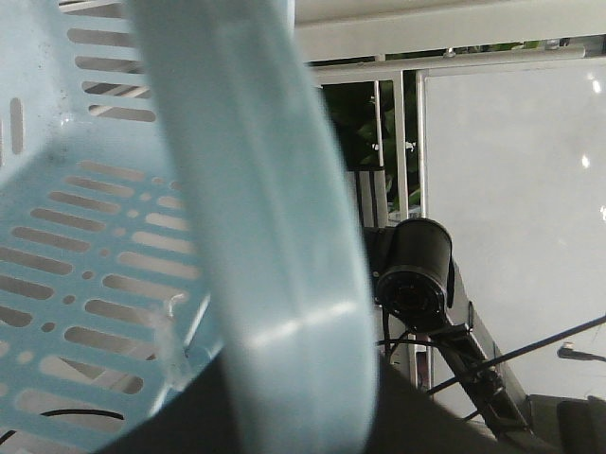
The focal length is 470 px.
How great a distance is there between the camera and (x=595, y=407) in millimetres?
467

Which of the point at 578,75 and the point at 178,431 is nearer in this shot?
the point at 178,431

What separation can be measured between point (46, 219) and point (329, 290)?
0.276 m

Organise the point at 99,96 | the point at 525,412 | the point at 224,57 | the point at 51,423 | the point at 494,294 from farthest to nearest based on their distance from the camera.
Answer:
the point at 494,294 > the point at 525,412 > the point at 99,96 > the point at 51,423 > the point at 224,57

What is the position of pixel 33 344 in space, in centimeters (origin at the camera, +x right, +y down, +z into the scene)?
(-12.8, 6.8, 23.1)

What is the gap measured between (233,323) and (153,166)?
11.41 inches

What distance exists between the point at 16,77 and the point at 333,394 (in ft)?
0.977

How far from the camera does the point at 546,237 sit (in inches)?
41.92

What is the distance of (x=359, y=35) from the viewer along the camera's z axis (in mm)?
1055

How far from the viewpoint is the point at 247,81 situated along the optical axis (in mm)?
64

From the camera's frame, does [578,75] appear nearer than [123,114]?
No

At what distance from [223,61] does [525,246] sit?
1171mm

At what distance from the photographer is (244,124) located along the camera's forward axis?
0.208ft

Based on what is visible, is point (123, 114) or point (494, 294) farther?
point (494, 294)

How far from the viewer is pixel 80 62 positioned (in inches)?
12.30

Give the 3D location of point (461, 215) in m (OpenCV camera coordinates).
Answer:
(0.396, 0.019, 1.108)

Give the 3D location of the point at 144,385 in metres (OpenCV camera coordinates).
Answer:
(-0.072, 0.086, 0.227)

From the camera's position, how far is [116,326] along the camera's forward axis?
0.249 m

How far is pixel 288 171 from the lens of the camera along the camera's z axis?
0.065 m

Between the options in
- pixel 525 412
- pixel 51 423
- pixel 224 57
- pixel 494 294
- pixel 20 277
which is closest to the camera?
pixel 224 57

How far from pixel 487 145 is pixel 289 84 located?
1.065 meters

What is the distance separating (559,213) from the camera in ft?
3.389

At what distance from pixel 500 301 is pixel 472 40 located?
0.633 m
